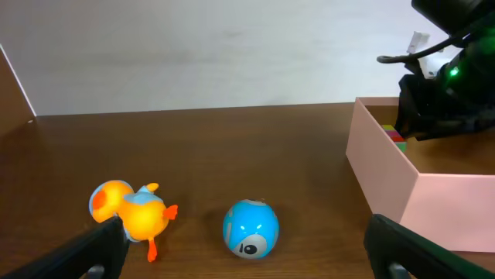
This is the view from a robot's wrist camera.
Between the ball and the orange toy, which would min() with key set to pixel x return, the orange toy or the ball?
the orange toy

After mirroring the image left-to-right, is the orange toy on the right or left side?
right

